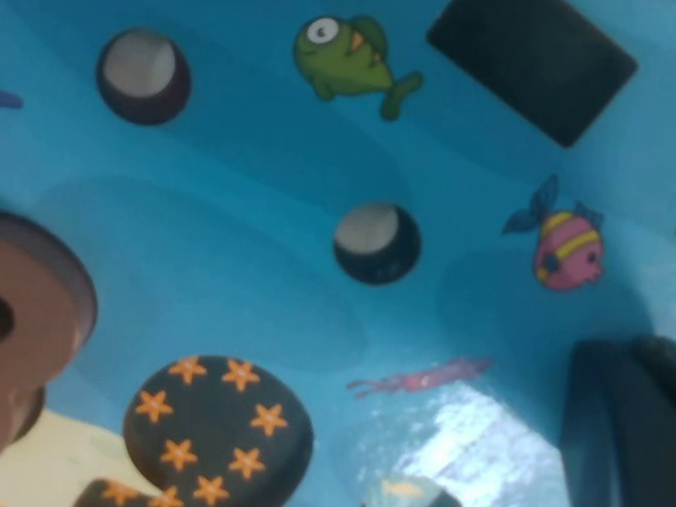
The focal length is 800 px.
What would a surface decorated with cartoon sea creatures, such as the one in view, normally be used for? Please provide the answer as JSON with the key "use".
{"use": "children's play or decoration"}
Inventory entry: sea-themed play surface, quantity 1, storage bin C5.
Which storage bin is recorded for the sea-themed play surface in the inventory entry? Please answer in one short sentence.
The recorded storage bin is C5.
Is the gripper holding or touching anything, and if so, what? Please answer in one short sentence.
The gripper does not appear to be holding anything, although it cannot be seen clearly enough to tell whether it is touching the surface.
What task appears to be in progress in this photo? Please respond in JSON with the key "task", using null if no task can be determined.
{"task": null}
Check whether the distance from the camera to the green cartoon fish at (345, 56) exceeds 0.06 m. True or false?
true
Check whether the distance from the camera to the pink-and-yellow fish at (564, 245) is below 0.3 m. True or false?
true
